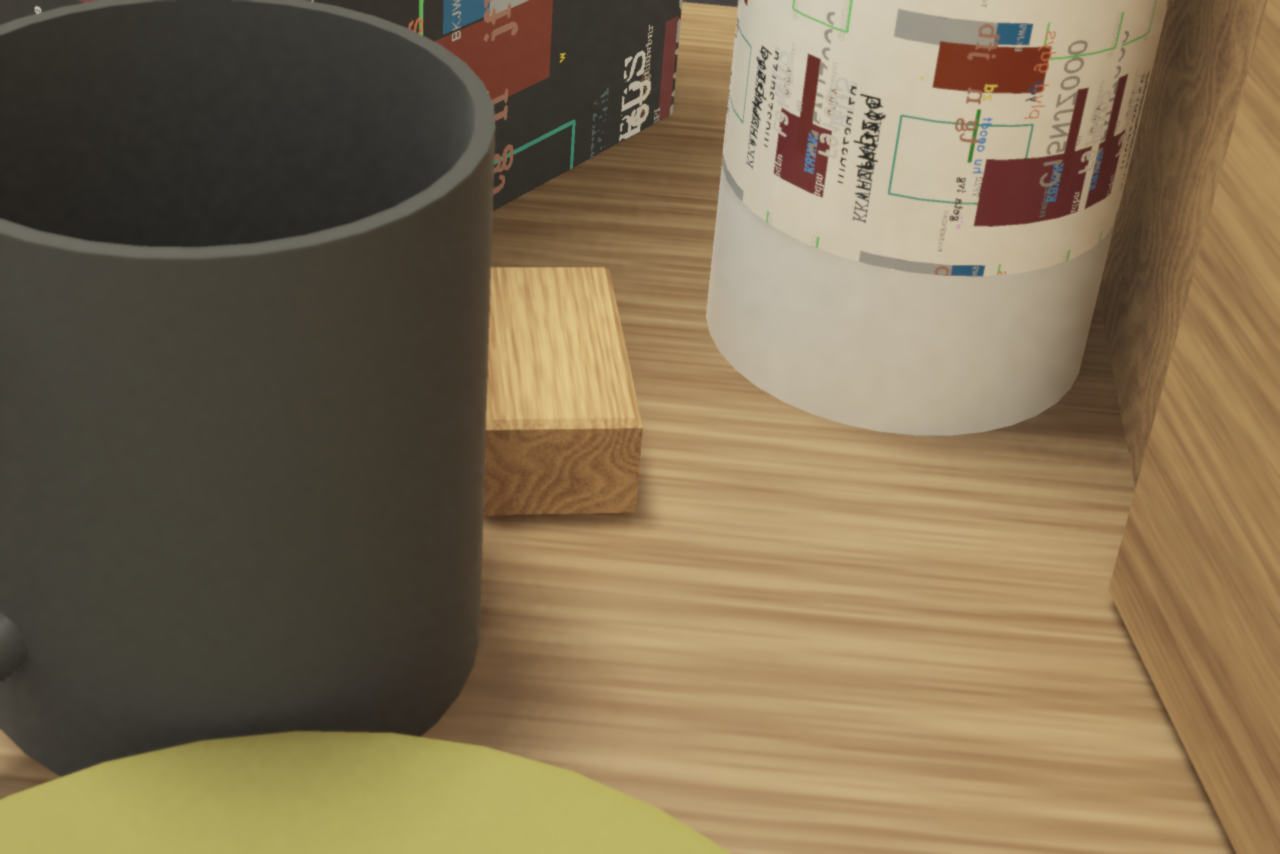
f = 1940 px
camera-to-point at column 802, row 645 distance: 36.0 cm
point-to-point distance the point at column 42, row 643–the point at column 802, row 645: 13.6 cm
distance from the point at column 1211, row 188 to the block at column 559, row 397: 13.2 cm
camera depth of the point at column 110, row 221: 34.4 cm
the point at column 505, row 258 distance from the point at column 1250, row 358: 20.5 cm
estimated depth of the block at column 559, row 397: 37.9 cm
camera distance the point at column 1211, row 188 minus the point at column 1250, row 358: 5.8 cm
